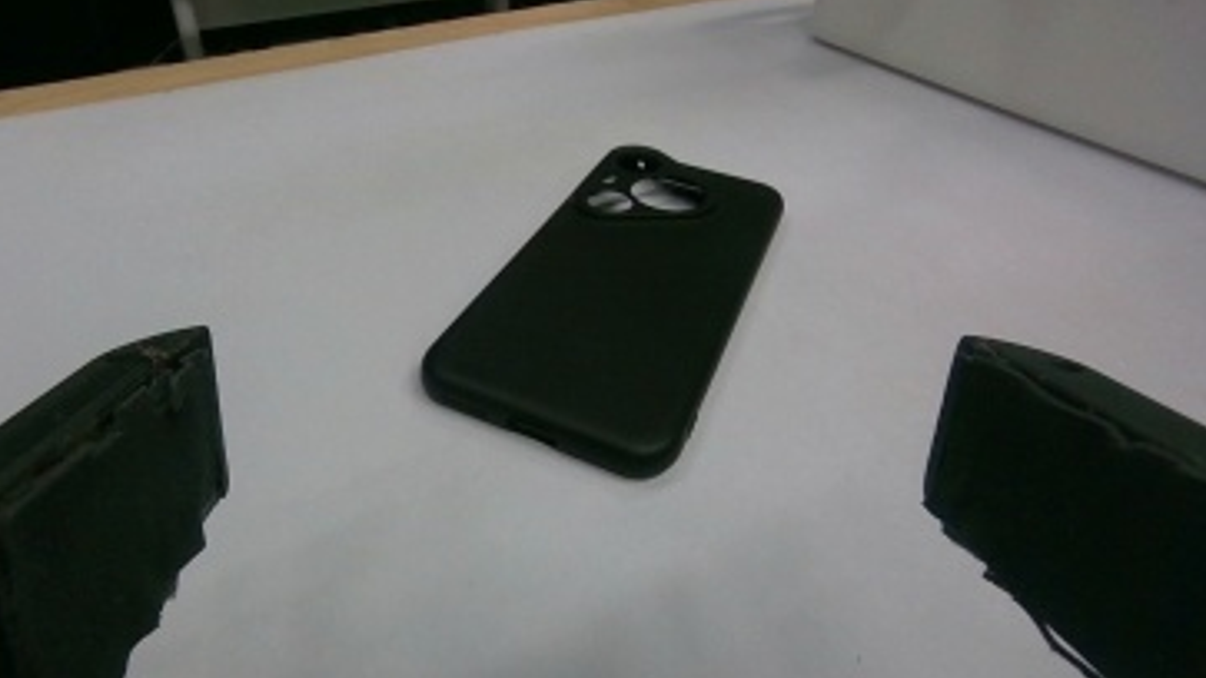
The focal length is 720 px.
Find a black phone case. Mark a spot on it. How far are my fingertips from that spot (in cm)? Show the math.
Where the fingertips would meet: at (573, 374), depth: about 11.2 cm
Black phone case: at (579, 353), depth: about 20.9 cm
Ahead = object depth - fingertip depth = 20.9 - 11.2 = 9.7 cm
Right of the fingertips: about 1.1 cm
Down from the fingertips: about 0.0 cm
Total distance = sqrt(ahead^2 + right^2 + down^2) = sqrt(9.7^2 + 1.1^2 + 0.0^2) = 9.8 cm
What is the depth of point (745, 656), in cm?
15.1
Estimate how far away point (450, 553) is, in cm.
16.9
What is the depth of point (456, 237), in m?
0.272
